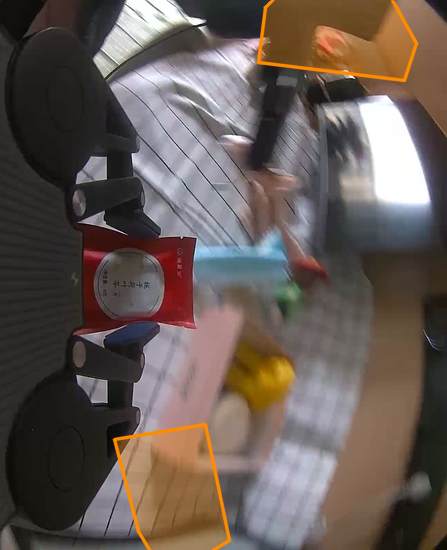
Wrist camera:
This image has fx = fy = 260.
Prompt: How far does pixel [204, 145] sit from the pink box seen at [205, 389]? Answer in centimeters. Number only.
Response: 34.9

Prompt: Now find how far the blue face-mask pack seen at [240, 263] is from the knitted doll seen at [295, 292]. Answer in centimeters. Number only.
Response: 12.4

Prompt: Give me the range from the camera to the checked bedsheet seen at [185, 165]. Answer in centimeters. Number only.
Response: 33.1

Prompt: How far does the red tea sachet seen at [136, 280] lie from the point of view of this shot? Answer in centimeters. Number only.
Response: 11.7

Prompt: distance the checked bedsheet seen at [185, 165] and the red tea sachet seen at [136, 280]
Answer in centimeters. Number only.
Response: 26.7

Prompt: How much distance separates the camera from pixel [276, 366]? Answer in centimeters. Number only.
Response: 36.3

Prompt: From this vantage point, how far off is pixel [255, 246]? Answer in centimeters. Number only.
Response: 44.2

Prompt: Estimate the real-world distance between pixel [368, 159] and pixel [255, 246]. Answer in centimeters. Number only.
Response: 42.3

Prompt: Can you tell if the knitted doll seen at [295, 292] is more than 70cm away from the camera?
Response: nope

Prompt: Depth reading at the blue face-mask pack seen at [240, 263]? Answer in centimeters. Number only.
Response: 34.9

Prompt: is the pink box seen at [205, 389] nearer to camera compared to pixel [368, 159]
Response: yep

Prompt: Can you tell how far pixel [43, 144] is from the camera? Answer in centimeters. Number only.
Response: 4.1

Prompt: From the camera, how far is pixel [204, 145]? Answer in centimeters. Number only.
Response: 36.6

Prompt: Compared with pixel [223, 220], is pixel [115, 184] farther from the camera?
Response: nope

